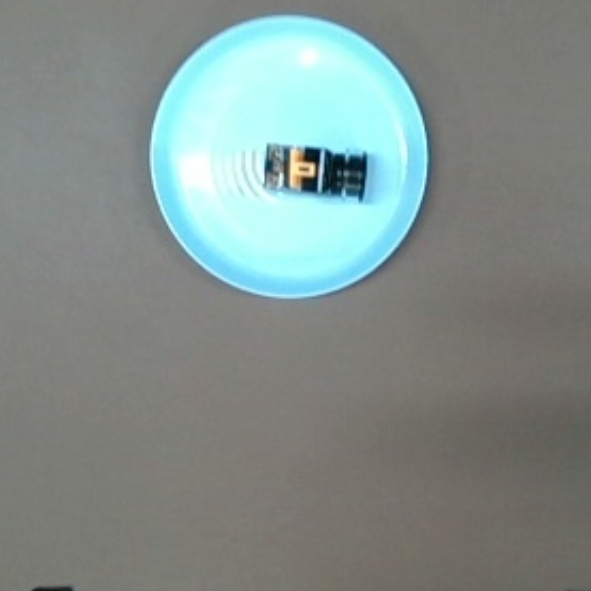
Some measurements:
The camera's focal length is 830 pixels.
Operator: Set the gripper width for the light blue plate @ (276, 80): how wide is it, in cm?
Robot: 18.5
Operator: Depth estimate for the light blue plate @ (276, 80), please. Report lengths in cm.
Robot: 55.7
